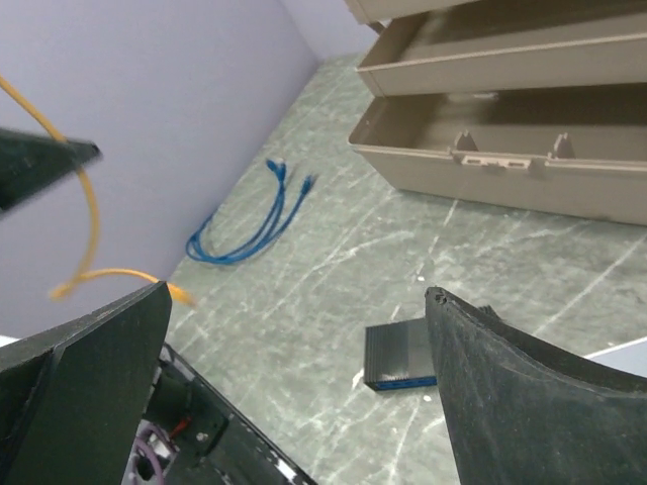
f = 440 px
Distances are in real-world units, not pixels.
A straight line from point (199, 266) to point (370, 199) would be 0.36 meters long.
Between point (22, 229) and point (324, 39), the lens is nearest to point (22, 229).
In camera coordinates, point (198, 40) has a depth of 0.83 meters.
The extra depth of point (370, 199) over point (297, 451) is 0.16 meters.
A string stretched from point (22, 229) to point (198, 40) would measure 0.47 meters.
